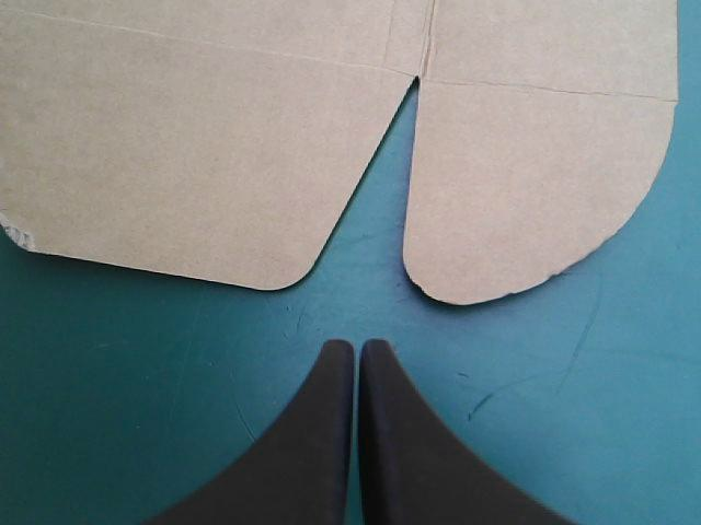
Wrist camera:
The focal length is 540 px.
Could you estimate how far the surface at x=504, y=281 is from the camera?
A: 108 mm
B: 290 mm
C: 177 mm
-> C
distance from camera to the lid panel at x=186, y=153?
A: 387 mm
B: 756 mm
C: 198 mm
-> C
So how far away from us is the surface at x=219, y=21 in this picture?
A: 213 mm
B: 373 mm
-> A
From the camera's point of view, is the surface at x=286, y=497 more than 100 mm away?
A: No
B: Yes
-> A
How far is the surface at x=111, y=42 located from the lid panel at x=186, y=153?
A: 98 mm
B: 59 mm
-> B
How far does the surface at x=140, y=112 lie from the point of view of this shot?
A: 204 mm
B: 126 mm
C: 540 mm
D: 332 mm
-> A
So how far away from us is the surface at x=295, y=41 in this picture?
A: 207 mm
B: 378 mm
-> A
